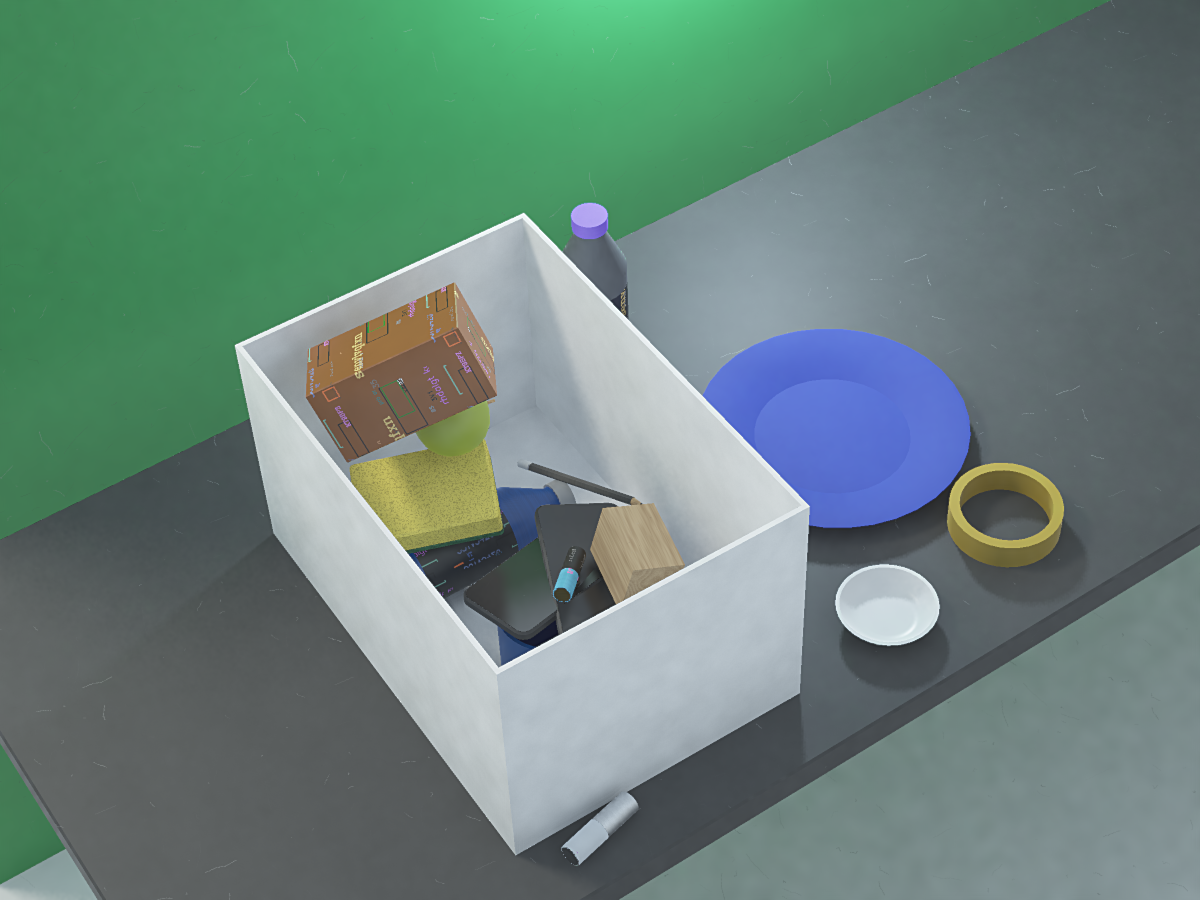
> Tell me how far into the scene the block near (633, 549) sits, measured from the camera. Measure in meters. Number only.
1.73
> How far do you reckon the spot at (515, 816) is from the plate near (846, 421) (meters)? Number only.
0.51
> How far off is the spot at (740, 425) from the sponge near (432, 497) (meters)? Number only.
0.31
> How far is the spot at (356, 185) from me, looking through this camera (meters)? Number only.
2.11
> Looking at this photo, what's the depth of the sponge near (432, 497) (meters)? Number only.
1.82
